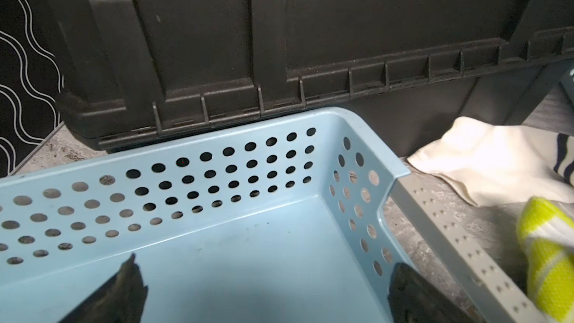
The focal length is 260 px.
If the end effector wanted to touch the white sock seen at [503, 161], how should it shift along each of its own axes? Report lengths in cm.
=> The TCP reaches the white sock seen at [503, 161] after a tool-frame translation of 21.8 centimetres to the right, 4.2 centimetres down and 13.9 centimetres forward.
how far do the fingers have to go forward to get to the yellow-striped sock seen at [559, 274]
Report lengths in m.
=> Looks like 0.035 metres.
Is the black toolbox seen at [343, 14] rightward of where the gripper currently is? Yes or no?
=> Yes
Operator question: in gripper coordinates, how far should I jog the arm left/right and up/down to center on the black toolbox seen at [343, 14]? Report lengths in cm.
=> The in-plane displacement from the gripper axis to the black toolbox seen at [343, 14] amounts to 4.1 centimetres to the right and 7.8 centimetres up.
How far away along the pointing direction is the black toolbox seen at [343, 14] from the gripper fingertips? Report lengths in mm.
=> Looks like 91 millimetres.
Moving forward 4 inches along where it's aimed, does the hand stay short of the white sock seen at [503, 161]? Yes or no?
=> Yes
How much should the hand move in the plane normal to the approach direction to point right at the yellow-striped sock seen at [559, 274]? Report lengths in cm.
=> You'd move 16.7 centimetres to the right and 4.7 centimetres down.
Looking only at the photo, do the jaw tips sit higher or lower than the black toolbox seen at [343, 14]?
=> In the photo, the jaw tips appear lower than the black toolbox seen at [343, 14].
